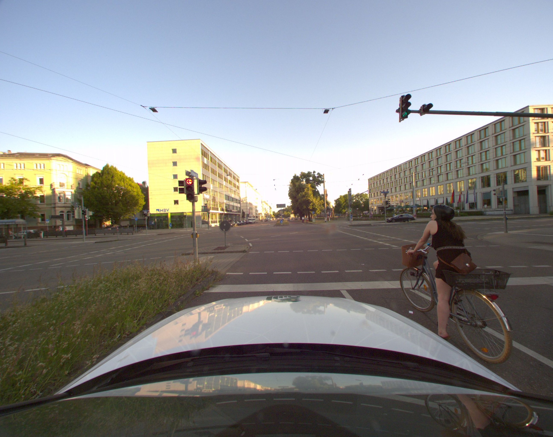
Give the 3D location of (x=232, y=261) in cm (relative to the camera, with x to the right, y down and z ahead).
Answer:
(-177, 162, 763)

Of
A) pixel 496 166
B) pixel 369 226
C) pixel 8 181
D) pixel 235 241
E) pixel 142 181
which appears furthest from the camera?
pixel 142 181

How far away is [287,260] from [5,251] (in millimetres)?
24270

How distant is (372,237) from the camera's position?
48.6 ft

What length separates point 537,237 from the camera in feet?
37.7

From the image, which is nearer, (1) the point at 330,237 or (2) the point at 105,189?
(1) the point at 330,237

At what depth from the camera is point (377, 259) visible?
748 cm

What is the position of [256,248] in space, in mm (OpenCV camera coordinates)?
(-1306, 1647, 11174)

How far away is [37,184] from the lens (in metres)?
43.5

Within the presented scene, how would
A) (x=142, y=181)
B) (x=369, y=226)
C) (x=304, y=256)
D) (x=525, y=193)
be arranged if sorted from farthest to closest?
(x=142, y=181), (x=525, y=193), (x=369, y=226), (x=304, y=256)

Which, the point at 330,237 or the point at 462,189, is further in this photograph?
the point at 462,189

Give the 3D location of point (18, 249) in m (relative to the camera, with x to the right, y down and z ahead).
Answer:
(-21.45, 2.65, 16.96)

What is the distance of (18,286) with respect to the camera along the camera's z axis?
6.09m

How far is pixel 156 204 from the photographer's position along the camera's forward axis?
5360cm

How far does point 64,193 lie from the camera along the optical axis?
146 feet

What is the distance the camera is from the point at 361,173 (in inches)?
832

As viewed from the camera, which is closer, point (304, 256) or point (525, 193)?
point (304, 256)

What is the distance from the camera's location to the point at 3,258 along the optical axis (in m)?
13.0

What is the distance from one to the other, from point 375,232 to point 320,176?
5094 centimetres

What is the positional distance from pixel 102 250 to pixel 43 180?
172ft

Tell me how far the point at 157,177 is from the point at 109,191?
37.7 ft

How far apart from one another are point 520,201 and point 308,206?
48119 mm

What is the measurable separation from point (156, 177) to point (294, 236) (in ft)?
168
